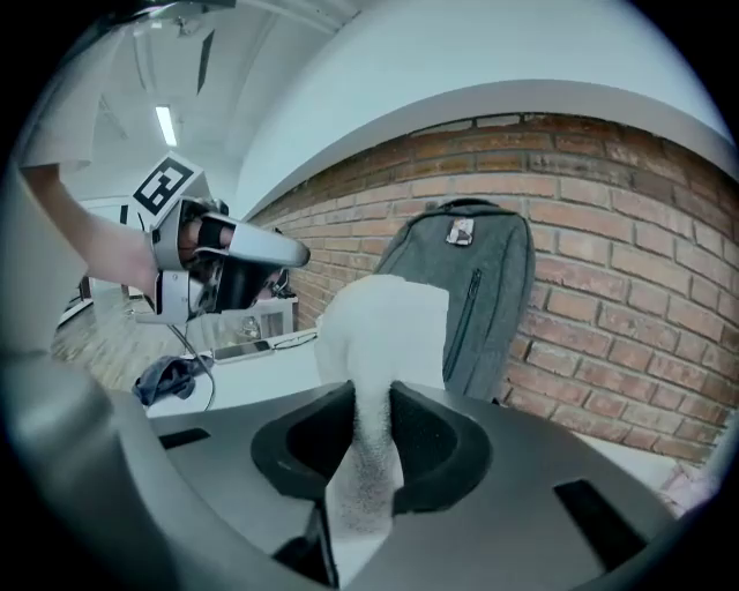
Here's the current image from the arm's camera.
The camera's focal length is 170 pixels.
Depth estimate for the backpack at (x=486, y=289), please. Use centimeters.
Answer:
22.3 cm
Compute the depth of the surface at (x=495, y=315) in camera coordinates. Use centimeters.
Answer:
20.7 cm
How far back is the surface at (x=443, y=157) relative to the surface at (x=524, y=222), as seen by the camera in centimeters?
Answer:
15.1 cm
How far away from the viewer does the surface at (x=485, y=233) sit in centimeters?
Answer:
25.8 cm
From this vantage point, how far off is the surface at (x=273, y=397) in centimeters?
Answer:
28.6 cm
